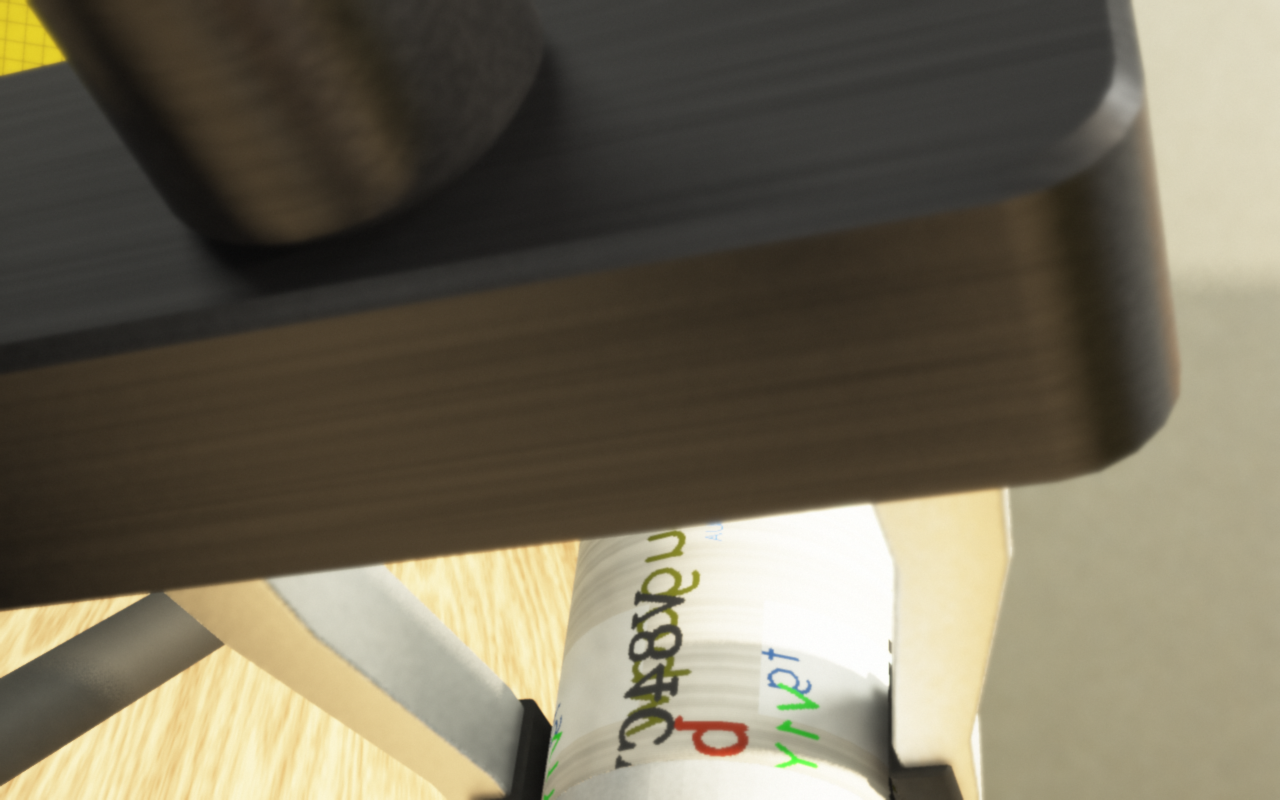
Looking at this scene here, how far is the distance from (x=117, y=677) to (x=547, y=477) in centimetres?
27.0

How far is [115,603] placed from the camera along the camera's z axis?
2.320ft

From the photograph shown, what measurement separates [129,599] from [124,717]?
0.376 feet

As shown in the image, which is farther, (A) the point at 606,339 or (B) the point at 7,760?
(B) the point at 7,760

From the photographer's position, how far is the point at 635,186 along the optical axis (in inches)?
6.03

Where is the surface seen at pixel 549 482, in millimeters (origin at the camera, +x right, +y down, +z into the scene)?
(-9, 9, 174)

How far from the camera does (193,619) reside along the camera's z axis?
432mm

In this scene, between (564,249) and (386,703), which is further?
(386,703)

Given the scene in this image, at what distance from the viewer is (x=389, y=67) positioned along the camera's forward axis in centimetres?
14.9

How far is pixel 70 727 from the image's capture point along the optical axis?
1.301 feet

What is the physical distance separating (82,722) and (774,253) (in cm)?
30.6

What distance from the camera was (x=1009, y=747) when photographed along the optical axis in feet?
8.041

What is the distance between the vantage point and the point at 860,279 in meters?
0.148

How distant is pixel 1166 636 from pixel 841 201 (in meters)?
2.291

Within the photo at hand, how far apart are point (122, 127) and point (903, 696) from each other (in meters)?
0.132

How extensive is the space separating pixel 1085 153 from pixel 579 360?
50 mm

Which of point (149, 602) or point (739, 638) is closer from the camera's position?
point (739, 638)

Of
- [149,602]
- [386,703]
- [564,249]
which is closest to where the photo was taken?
[564,249]

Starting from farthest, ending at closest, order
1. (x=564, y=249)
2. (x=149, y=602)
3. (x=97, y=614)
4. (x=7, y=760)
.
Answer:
(x=97, y=614), (x=149, y=602), (x=7, y=760), (x=564, y=249)

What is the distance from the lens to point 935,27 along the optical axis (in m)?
0.155

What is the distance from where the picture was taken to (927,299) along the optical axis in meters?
0.149

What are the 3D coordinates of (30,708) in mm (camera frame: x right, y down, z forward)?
(-142, 72, 388)

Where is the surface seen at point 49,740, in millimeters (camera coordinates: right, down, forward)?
(-139, 80, 391)
